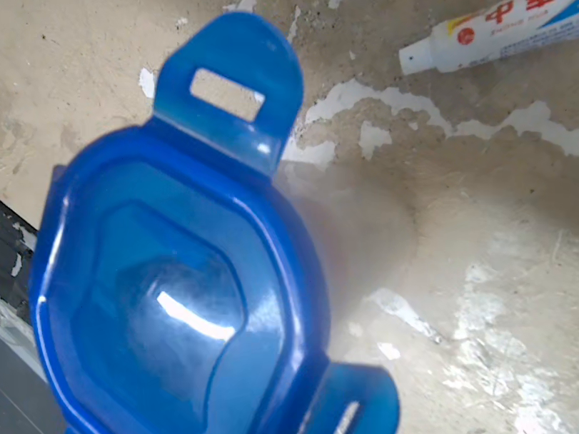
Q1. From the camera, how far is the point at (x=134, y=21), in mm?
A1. 289 mm

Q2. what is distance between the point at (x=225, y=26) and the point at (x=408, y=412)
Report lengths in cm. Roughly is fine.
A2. 20 cm

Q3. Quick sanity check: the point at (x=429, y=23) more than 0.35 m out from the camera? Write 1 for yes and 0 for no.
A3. 0

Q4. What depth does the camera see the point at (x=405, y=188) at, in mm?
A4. 232 mm

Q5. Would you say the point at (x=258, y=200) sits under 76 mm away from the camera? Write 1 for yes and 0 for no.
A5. 0

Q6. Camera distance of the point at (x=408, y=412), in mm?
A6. 238 mm

